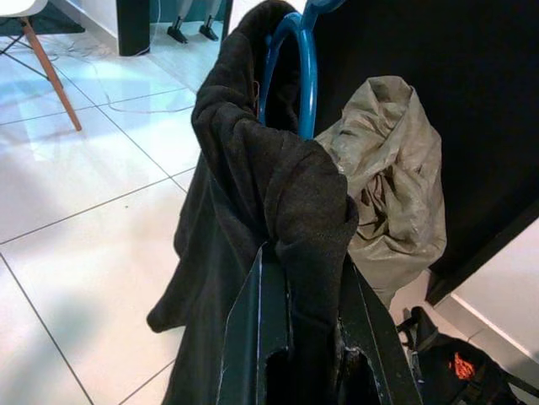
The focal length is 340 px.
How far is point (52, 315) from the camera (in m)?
0.804
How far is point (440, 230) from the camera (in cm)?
85.5
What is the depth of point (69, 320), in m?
0.807
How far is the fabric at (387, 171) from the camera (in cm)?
86.8
